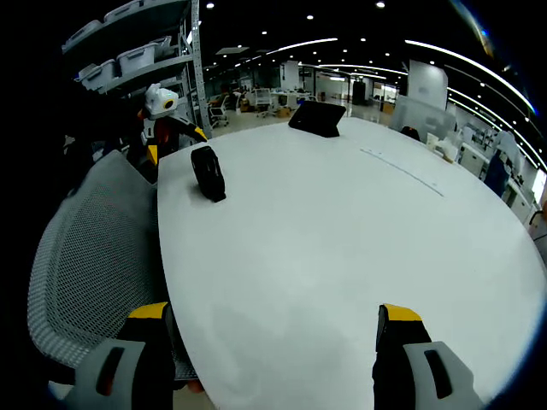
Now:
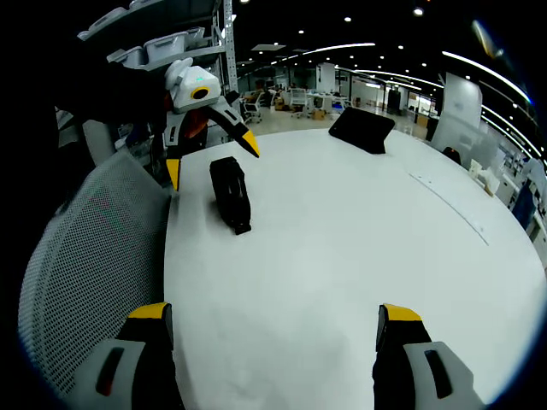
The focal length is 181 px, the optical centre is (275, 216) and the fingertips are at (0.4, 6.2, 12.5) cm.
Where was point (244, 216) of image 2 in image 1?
[220, 188]
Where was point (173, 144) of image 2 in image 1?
[151, 137]
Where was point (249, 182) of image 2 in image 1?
[222, 164]
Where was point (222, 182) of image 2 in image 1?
[202, 162]
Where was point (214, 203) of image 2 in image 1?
[194, 186]
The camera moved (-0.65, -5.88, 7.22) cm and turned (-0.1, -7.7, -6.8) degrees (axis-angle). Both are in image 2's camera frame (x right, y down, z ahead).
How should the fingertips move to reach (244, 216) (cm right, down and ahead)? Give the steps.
Same point in image 1: (220, 188)
Lens distortion: small
With the camera's turn undone = (220, 188) rotated by (0.1, 7.7, 6.8) degrees = (249, 184)
Disparity in y = 184 - 216 = -32 px
Pixels from centre = 184 - 216 = -32 px
Depth = (focal length * move down - pixels from centre * move ahead) / disparity = (181 * (-5.88) - (-32) * 7.22) / (-32) = (-1064.28 - (-231.04)) / (-32) = -833.24 / (-32) = 26.0 cm
Right of the camera = (x - centre x) * depth / focal length = (244 - 275) * 26.0 / 181 = -4.5 cm
Down from the camera = (y - centre y) * depth / focal length = (216 - 216) * 26.0 / 181 = 0.0 cm
Offset = (right, down, depth) - fingertips = (-4.5, 0.0, 26.0) - (0.4, 6.2, 12.5) = (-4.9, -6.2, 13.5) cm
Between the fingers? no
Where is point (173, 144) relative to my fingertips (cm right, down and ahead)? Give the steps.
Same point in image 1: (151, 137)
Lens distortion: too large to triangulate
Estimated depth ~ 23.4 cm
Right of the camera ~ -15.8 cm
Down from the camera ~ -11.2 cm
Offset = (right, down, depth) - fingertips = (-15.8, -11.2, 23.4) - (0.4, 6.2, 12.5) = (-16.2, -17.4, 10.9) cm
Between the fingers? no
